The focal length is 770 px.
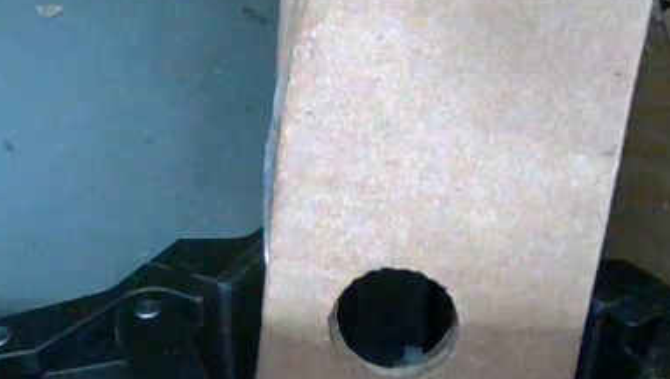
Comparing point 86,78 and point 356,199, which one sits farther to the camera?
point 86,78

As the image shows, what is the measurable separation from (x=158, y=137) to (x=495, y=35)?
0.180 m

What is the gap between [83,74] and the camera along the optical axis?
10.37 inches

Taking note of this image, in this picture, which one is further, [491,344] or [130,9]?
[130,9]

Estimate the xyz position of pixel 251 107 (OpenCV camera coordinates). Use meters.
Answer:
(-0.029, -0.029, 0.271)

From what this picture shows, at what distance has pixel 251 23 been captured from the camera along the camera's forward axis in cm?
26.2

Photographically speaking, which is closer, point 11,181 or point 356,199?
point 356,199

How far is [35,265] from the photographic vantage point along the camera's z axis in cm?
28.1

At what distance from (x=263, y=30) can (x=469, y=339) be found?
16.7 centimetres

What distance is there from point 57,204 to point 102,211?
0.64 inches

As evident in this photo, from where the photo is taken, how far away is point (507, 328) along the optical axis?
0.401 feet

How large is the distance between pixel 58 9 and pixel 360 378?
18.8 cm

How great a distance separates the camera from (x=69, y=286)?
28.4 cm

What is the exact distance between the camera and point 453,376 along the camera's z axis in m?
0.124

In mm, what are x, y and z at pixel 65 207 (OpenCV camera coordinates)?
(-97, 7, 276)

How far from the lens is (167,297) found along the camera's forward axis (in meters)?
0.118

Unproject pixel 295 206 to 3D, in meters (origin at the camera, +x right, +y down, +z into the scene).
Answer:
(-0.006, 0.003, 0.120)

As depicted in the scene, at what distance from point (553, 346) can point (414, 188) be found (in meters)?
0.034

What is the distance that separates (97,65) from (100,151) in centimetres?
3.0

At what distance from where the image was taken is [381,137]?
117 mm

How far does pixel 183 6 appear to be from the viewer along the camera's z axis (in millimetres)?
259
